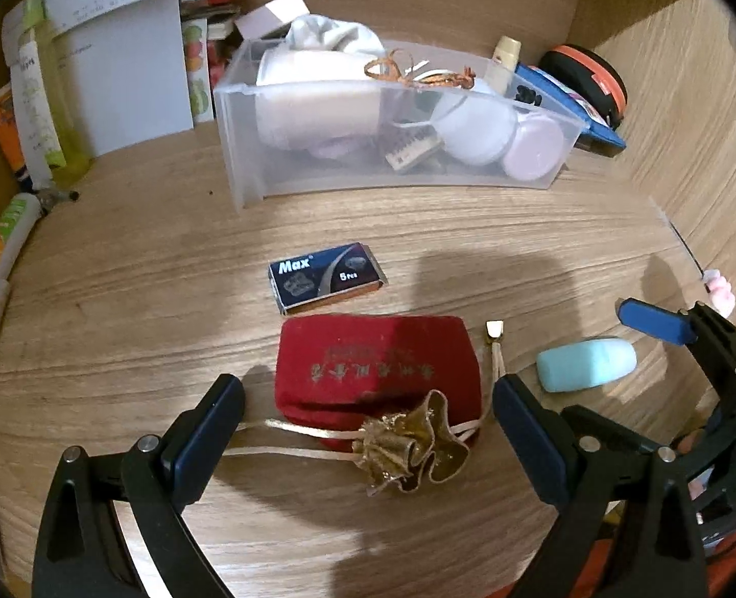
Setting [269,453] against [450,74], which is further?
[450,74]

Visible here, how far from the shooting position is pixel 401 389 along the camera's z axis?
0.105 meters

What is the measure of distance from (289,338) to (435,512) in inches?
3.53

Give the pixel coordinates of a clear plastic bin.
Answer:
(395, 178)

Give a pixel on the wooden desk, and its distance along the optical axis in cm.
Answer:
(471,245), 17.8 cm

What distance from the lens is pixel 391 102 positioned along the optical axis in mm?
141

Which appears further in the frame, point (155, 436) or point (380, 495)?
point (380, 495)

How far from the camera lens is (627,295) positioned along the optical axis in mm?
173

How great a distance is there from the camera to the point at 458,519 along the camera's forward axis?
0.095 m

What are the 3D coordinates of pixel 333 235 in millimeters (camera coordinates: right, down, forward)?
(-19, -35, 170)

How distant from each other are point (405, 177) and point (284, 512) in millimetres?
196

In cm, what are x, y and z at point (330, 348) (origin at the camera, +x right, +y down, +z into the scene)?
(-1.4, 1.9, 11.6)

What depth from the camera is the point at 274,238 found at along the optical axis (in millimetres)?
164

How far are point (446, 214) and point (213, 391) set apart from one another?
16.5 centimetres

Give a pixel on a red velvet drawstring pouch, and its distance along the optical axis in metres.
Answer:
(377,362), 0.112 metres

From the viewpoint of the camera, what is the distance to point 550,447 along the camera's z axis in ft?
0.214

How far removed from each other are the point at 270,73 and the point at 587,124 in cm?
22.7

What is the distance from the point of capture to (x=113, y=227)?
15.7 centimetres

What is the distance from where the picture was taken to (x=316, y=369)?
0.110m

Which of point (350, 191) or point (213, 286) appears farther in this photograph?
point (350, 191)

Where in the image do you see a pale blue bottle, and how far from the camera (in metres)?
(586,362), 0.124 metres
